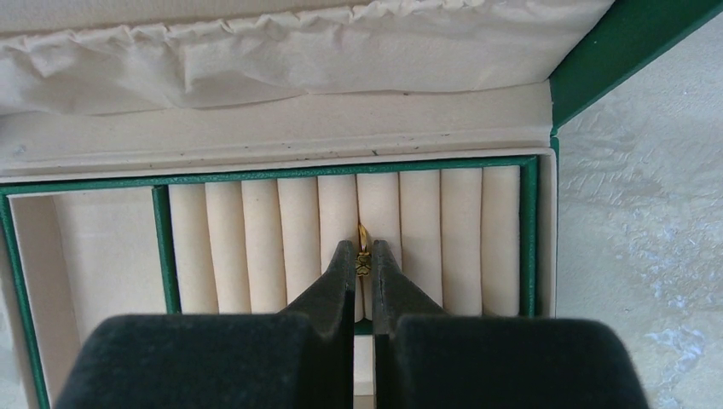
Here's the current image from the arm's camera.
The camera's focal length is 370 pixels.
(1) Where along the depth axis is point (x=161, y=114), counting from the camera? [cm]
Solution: 14.0cm
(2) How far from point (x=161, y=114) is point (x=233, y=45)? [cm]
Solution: 6.5cm
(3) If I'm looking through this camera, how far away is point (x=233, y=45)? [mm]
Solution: 93mm
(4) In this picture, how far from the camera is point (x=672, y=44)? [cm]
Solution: 7.9cm
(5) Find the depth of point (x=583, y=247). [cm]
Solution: 19.9cm
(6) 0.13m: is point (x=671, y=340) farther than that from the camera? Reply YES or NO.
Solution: YES
